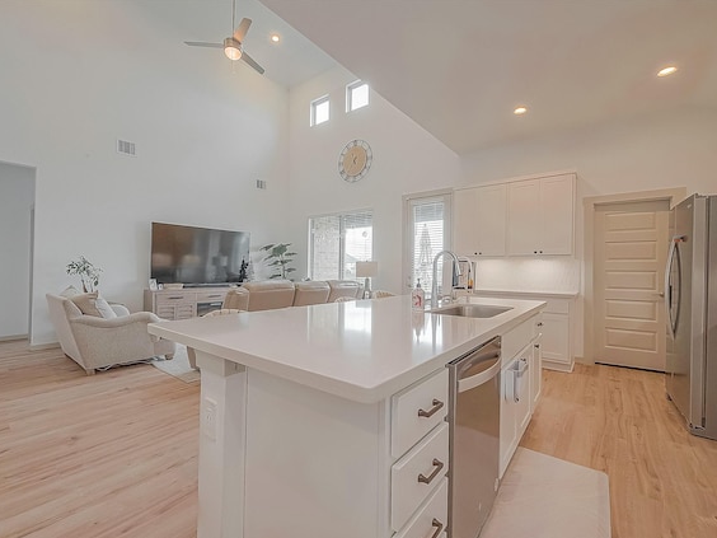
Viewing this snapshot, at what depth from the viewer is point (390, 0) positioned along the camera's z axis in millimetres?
2197

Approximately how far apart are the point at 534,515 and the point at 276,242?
6.91m

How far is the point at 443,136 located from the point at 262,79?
16.6ft

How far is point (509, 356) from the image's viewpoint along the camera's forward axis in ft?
5.56

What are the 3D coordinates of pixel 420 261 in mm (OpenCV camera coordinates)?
(1074, -135, 5818)

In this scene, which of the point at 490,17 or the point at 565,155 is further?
the point at 565,155

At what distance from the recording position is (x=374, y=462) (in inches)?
31.6

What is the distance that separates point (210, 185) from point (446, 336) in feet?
21.4

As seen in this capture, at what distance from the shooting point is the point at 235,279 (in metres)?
6.69

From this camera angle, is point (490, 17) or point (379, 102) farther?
point (379, 102)

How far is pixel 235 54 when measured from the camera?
3.91m

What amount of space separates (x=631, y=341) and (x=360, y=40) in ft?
14.7

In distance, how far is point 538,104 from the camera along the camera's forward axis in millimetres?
3637

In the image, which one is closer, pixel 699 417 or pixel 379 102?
pixel 699 417

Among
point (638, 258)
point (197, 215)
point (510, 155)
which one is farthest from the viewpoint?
point (197, 215)

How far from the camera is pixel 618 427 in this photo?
253 centimetres

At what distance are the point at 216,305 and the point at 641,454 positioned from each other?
19.6 ft

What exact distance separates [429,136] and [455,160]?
28.8 inches

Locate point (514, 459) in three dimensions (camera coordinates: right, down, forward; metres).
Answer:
(0.97, 1.20, 2.09)

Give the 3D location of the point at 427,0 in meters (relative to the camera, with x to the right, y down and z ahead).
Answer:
(0.46, -1.80, 2.21)

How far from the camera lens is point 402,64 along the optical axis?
2903mm

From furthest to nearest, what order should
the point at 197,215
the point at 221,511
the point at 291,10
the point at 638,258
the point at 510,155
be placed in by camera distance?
the point at 197,215
the point at 510,155
the point at 638,258
the point at 291,10
the point at 221,511

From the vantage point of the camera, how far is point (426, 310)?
2011 millimetres
